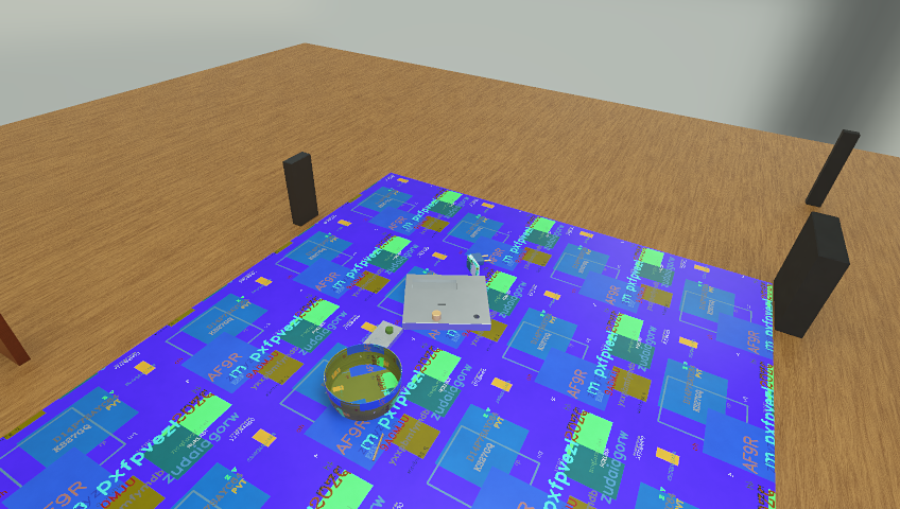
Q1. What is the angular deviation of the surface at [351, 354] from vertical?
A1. Approximately 4°.

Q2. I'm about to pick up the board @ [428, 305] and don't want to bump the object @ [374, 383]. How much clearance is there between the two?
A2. Approximately 0.103 m.

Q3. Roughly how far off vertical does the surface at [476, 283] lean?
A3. Approximately 90°.

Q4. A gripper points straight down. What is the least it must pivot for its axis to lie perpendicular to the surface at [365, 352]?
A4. Approximately 85°.

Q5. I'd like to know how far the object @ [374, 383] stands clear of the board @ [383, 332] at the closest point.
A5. Approximately 0.026 m.

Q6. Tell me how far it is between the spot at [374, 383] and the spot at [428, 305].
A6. Approximately 0.214 m.

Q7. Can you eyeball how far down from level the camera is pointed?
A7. Approximately 36°.

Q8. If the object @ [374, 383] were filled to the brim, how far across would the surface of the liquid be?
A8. Approximately 0.127 m.

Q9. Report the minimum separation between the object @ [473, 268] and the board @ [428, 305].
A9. Approximately 0.008 m.

